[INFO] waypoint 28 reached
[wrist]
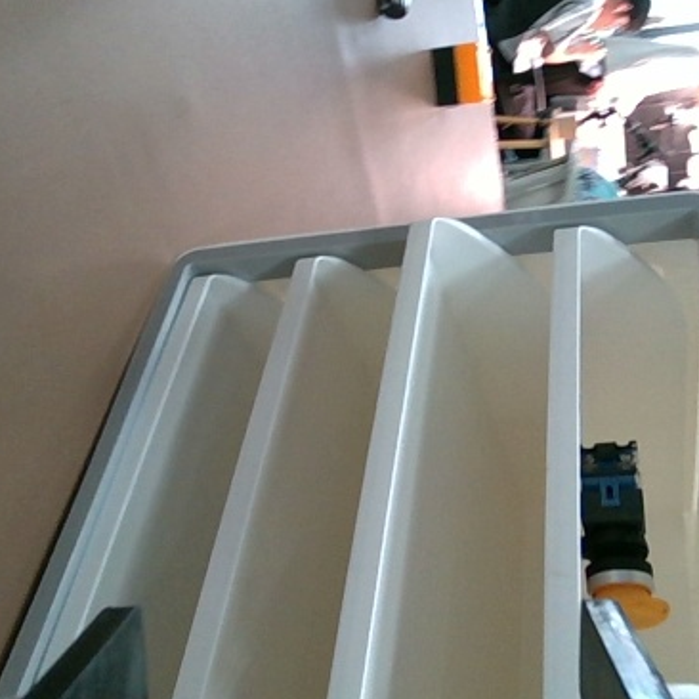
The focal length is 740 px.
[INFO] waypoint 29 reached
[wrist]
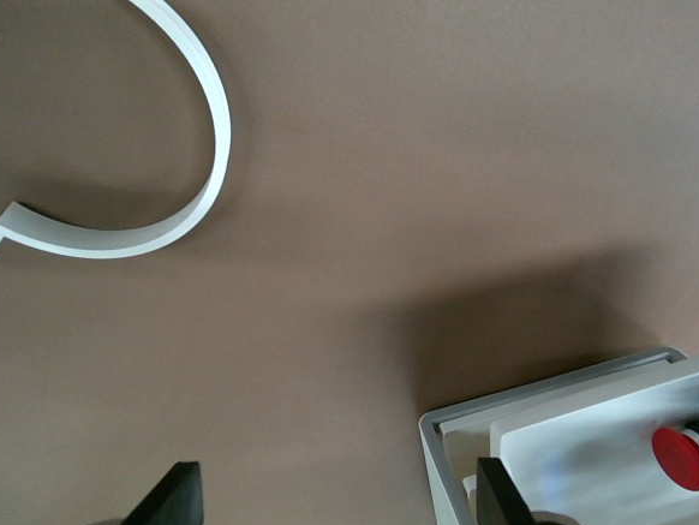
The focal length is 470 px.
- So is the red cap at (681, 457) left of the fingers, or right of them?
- Right
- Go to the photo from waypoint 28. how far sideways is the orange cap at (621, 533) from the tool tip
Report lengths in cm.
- Right by 10.0 cm
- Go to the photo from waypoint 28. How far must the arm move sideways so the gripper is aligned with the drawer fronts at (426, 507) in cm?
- Right by 1.6 cm
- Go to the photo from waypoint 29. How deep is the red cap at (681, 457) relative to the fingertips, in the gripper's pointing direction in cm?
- 14.4 cm
